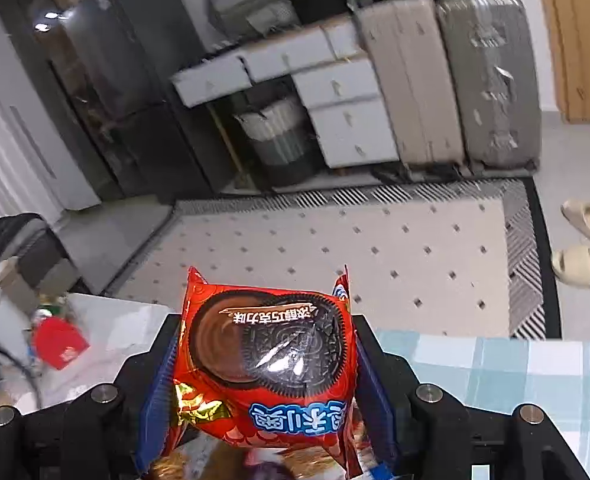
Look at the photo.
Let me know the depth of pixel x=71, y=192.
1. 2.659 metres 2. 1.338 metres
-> 1
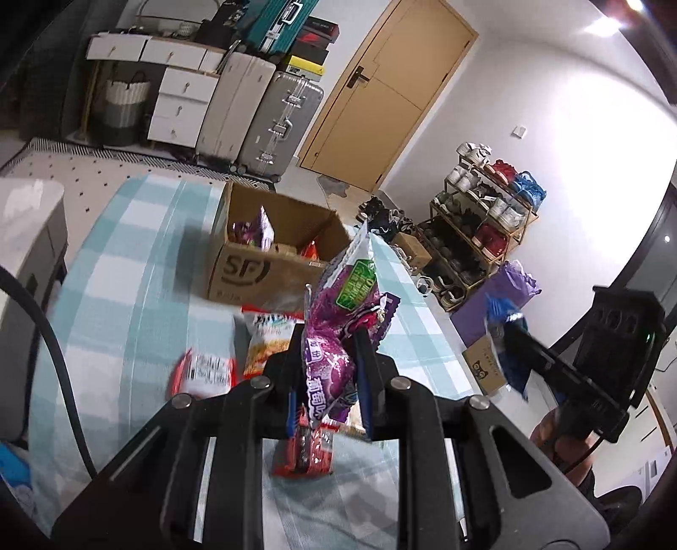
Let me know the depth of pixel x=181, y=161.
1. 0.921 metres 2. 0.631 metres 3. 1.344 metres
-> 3
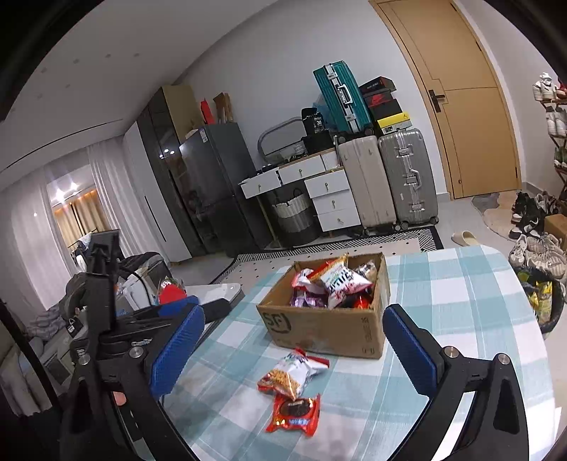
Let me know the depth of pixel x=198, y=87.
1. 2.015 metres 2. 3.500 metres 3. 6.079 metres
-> 1
